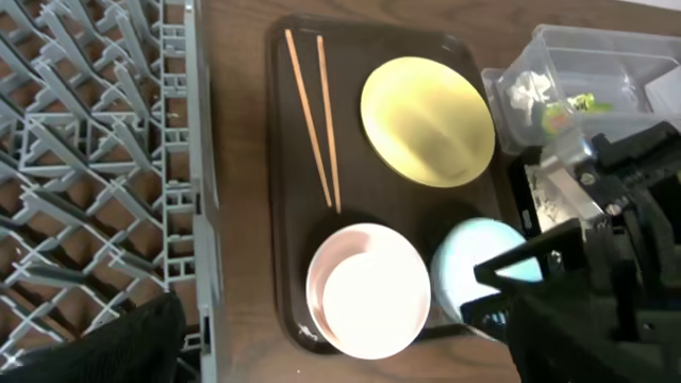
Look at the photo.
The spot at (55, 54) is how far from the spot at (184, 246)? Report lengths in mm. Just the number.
241
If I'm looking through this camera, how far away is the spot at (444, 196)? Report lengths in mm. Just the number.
420
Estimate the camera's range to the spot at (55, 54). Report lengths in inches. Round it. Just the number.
14
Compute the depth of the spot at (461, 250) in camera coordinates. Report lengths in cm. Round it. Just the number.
37
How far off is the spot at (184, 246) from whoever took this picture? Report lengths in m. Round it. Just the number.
0.32
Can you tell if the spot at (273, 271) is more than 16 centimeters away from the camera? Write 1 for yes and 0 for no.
1
